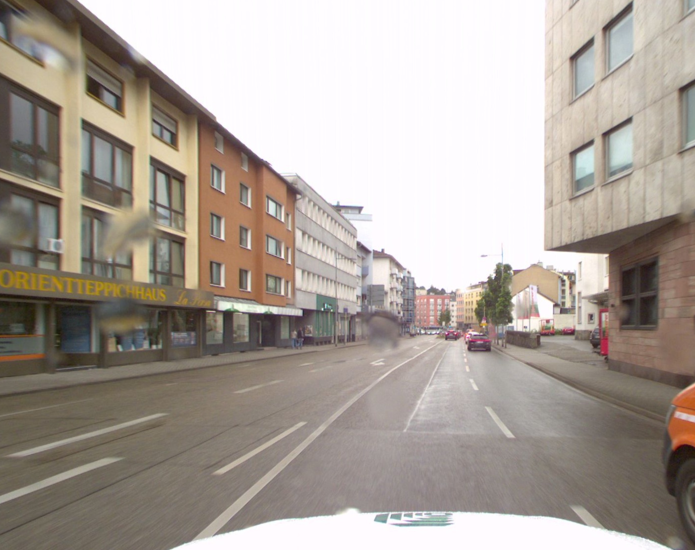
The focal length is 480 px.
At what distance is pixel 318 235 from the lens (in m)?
48.5

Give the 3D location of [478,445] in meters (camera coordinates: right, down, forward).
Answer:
(1.85, 2.35, 6.36)

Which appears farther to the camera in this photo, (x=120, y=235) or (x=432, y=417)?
(x=120, y=235)

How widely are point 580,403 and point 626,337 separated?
7.25 m

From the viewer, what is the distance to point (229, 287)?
30.5 meters

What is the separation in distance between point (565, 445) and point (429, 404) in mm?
4097

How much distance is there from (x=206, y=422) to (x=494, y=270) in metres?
44.7

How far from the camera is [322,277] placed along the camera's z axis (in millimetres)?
50299

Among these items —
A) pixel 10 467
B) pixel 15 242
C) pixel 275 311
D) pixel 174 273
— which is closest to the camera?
pixel 10 467

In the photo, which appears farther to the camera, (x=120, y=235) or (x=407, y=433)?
(x=120, y=235)

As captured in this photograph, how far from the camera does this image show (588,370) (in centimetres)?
1727

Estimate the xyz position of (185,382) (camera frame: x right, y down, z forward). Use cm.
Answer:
(-505, 341, 1576)

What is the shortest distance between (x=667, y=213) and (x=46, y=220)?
788 inches

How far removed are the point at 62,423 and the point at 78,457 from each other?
2.91 meters

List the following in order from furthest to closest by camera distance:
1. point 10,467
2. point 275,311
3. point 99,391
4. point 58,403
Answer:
point 275,311 > point 99,391 > point 58,403 > point 10,467

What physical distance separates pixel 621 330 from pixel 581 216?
4.47m

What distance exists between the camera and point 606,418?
27.1 ft

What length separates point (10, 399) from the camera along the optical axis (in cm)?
1310

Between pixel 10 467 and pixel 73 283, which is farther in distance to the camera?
pixel 73 283

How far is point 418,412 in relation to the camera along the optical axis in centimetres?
908

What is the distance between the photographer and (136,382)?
16.7 meters

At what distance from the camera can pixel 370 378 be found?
15.4 metres

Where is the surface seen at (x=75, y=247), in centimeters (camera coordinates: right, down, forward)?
(-961, -86, 1892)
